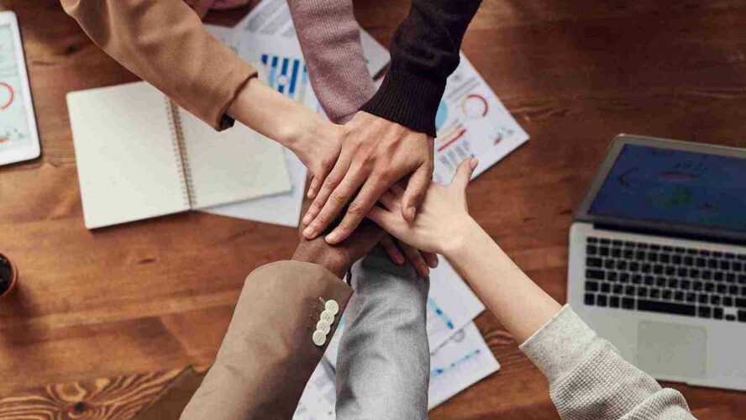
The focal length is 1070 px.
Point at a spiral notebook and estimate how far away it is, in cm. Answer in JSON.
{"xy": [163, 157], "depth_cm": 135.0}
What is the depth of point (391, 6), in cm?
140.4
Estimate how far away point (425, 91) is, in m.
1.201
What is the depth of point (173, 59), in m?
1.193
